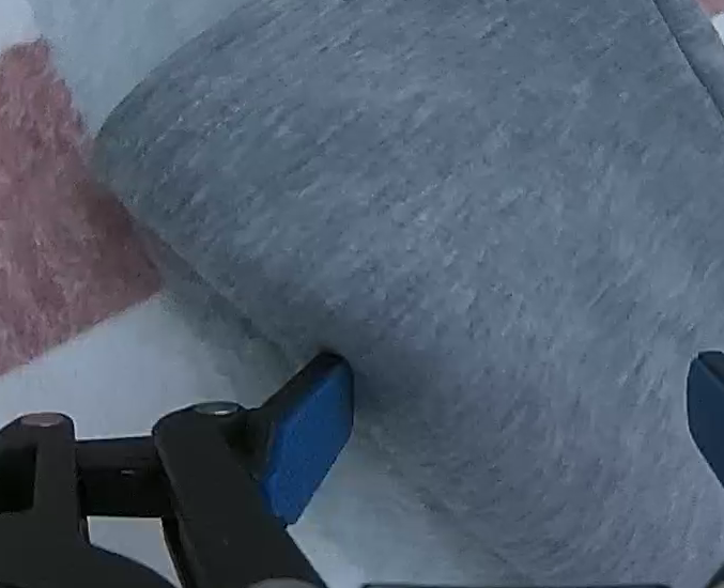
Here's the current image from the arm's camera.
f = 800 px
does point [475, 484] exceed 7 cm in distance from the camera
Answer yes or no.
yes
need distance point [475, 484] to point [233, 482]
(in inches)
3.6 in
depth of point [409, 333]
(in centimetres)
15.9 cm
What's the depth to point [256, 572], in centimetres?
7.3 cm
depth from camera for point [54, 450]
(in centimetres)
9.4 cm
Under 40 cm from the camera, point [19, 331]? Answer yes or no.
yes
